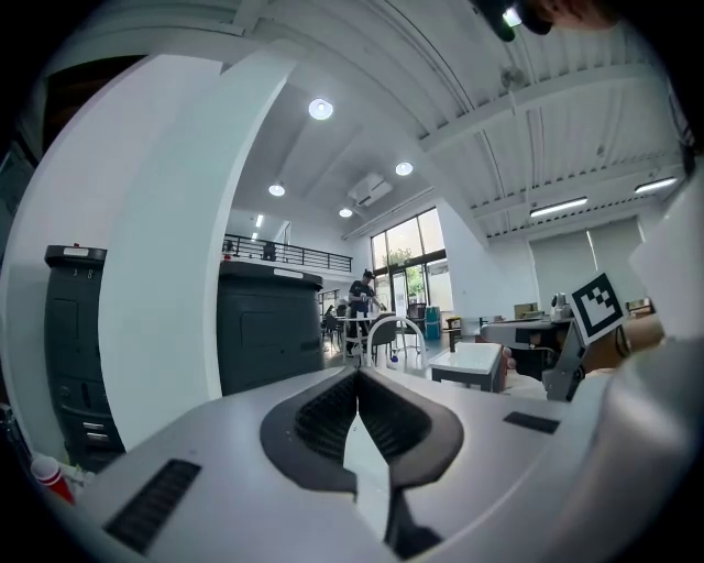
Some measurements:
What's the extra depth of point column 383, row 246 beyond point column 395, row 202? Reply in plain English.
4.2 feet more distance.

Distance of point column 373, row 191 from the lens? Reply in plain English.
Roughly 17.1 feet from the viewpoint.

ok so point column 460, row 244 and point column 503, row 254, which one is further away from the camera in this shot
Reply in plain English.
Point column 460, row 244, I'd say.

